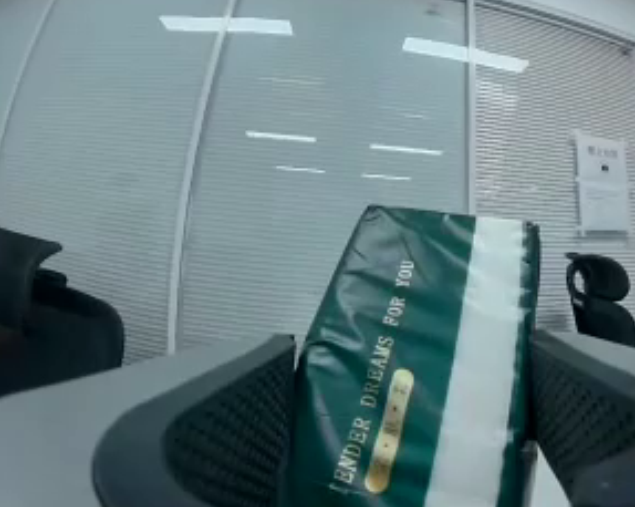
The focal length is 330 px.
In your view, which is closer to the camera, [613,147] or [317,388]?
[317,388]

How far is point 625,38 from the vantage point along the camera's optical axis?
3.430ft

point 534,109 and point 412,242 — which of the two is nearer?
point 412,242

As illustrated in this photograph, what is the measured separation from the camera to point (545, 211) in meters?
1.157

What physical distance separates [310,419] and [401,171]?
1.210m

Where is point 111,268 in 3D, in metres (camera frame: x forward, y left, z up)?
(1.308, 0.811, -0.084)

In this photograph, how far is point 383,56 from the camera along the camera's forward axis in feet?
3.950

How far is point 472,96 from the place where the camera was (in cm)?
117.0

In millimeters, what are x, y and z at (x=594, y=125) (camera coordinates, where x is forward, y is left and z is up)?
(1119, -1265, 560)

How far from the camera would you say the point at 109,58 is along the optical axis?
1.304 metres

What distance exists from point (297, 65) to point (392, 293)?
1.374m

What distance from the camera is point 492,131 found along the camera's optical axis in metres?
1.169

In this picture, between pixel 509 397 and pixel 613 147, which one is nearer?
pixel 509 397

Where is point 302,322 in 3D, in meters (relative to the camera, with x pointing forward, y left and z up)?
(1.253, 0.059, -0.248)

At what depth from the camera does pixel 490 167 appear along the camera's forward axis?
3.856 feet

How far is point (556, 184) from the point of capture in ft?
3.769

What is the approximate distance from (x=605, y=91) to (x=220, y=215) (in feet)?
6.110

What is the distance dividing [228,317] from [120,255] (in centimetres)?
49.3

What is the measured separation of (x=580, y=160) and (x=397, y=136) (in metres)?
0.854

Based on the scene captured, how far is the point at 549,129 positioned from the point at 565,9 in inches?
29.68

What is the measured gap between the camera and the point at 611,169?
1110 mm
